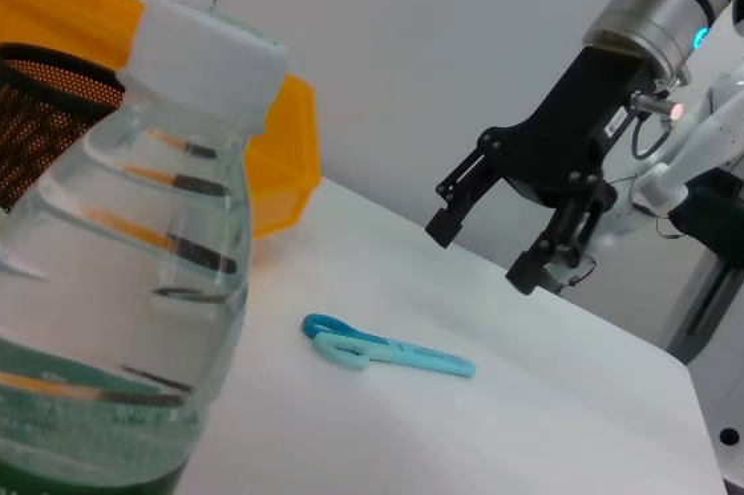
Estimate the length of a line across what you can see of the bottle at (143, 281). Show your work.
Actual size ≈ 5.4 cm
Endpoints: (5, 222), (242, 323)
Apparent size = √((242 − 5)² + (323 − 222)²) = 258 px
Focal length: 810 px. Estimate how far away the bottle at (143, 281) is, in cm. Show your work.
Distance = focal length × actual size / apparent size = 810 × 5.4 / 258 = 17.0 cm
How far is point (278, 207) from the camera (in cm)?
53.1
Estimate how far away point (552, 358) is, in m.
0.618
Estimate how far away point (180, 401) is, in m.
0.174
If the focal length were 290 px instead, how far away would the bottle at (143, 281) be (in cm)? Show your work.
Distance = focal length × actual size / apparent size = 290 × 5.4 / 258 = 6.1 cm
